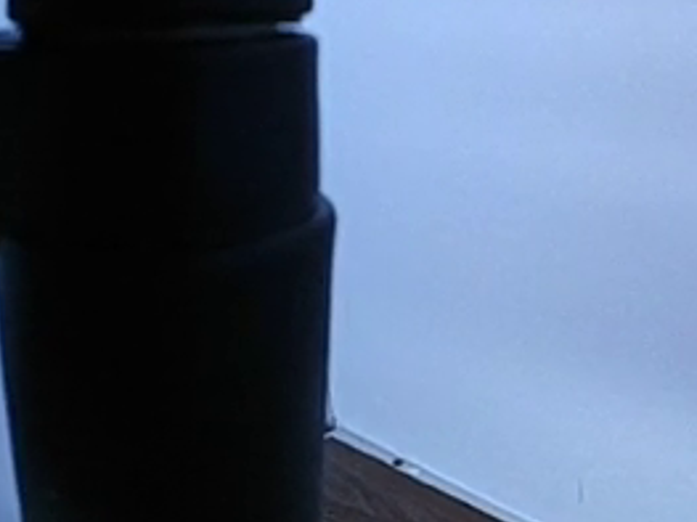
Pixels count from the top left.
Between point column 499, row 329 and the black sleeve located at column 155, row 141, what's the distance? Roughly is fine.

They're about 59 centimeters apart.

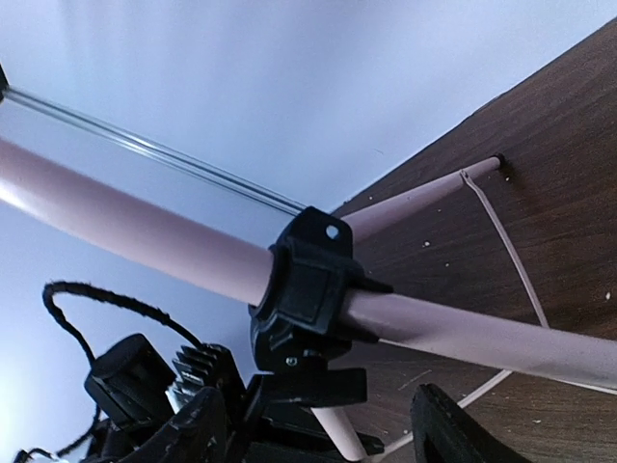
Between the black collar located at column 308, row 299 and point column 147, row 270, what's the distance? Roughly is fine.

They're about 65 centimeters apart.

